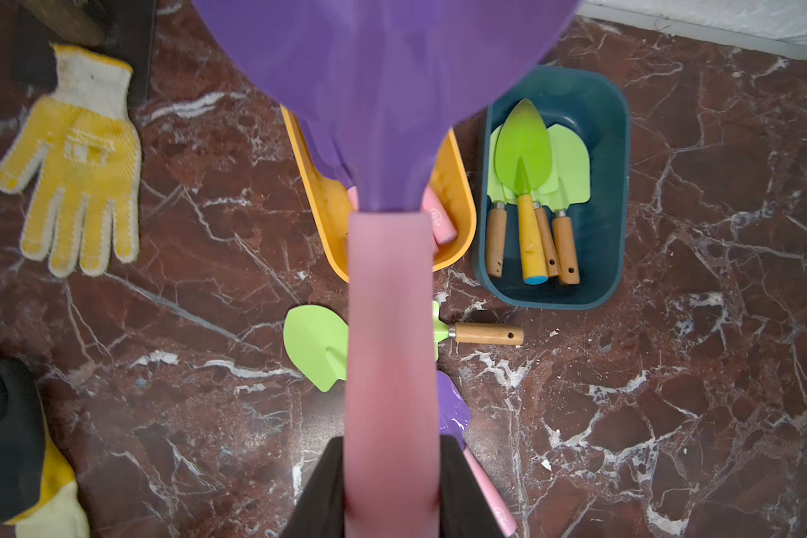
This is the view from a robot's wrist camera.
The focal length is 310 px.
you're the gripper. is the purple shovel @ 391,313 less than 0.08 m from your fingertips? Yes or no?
yes
